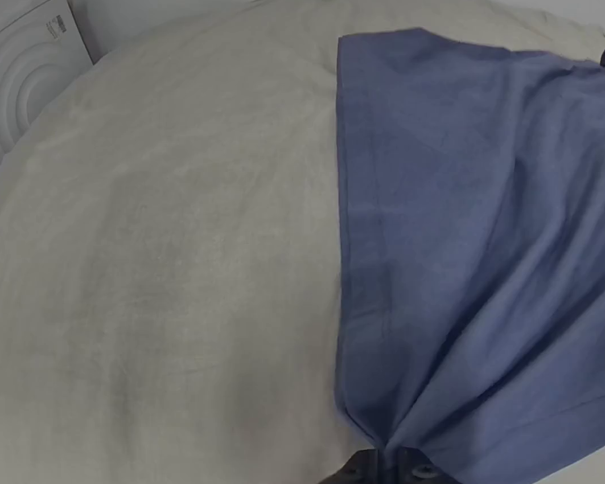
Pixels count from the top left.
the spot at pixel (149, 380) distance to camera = 16.3 cm
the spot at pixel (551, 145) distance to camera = 21.0 cm
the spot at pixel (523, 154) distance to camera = 20.9 cm
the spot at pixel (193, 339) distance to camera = 17.2 cm
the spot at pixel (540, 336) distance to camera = 13.0 cm
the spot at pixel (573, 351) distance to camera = 11.8 cm
